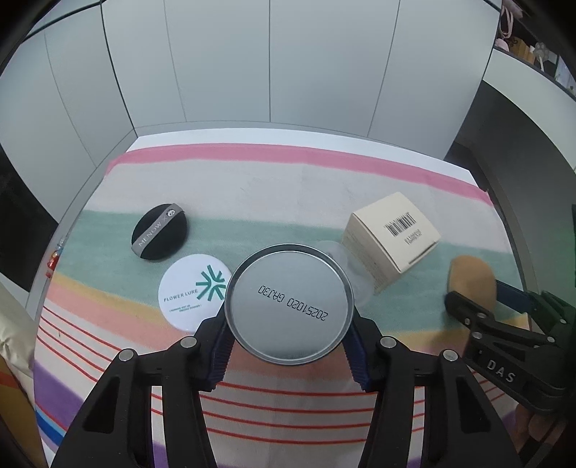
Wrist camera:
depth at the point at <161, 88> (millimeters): 827
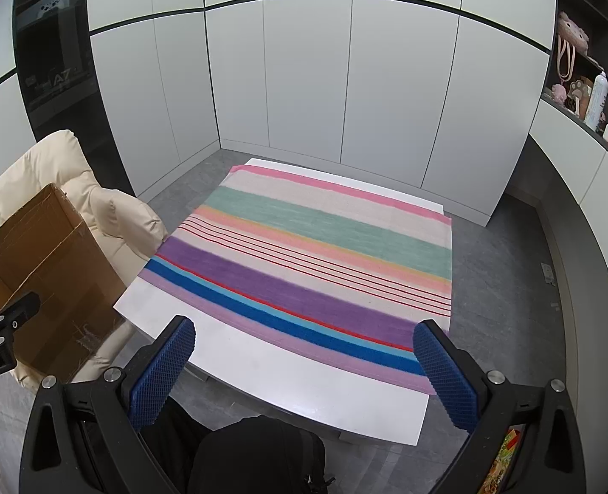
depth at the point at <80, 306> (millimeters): 316
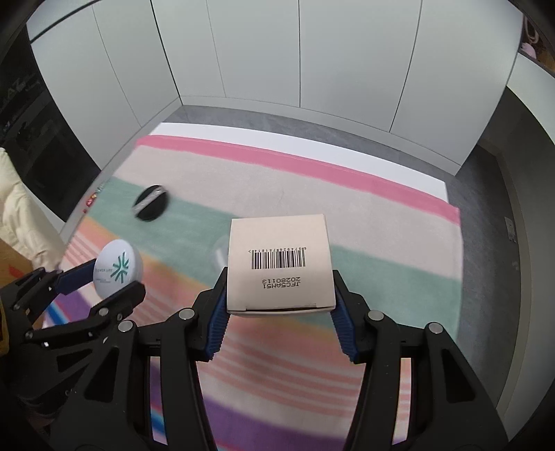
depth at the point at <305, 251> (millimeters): 104
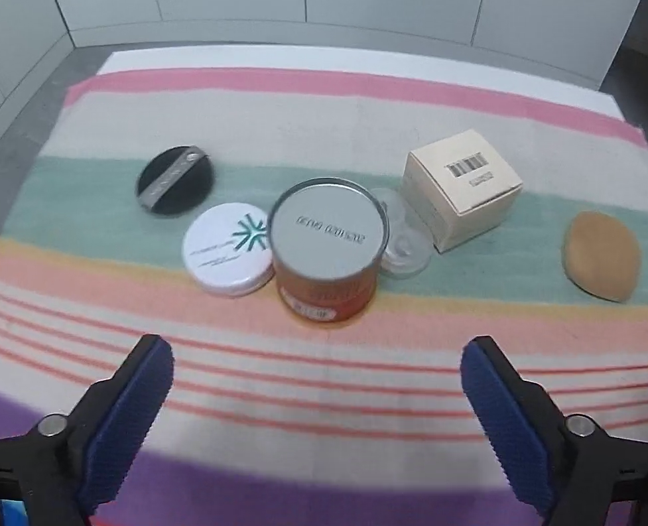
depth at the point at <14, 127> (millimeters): 965
